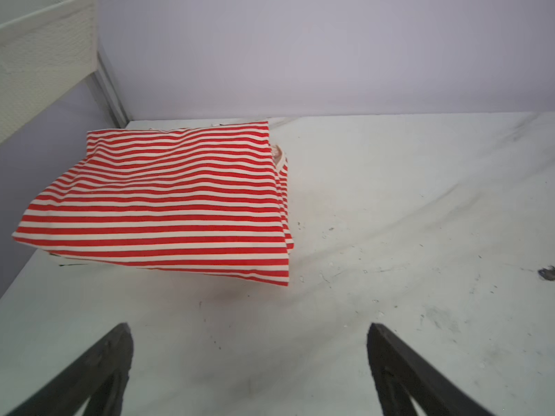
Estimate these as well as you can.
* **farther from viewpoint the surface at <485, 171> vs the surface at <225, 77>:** surface at <225, 77>
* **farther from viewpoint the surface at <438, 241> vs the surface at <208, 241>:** surface at <438, 241>
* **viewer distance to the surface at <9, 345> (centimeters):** 18
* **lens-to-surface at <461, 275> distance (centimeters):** 23
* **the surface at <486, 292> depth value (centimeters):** 22
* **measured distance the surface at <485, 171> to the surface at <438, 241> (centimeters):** 14
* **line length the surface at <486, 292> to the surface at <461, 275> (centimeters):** 2
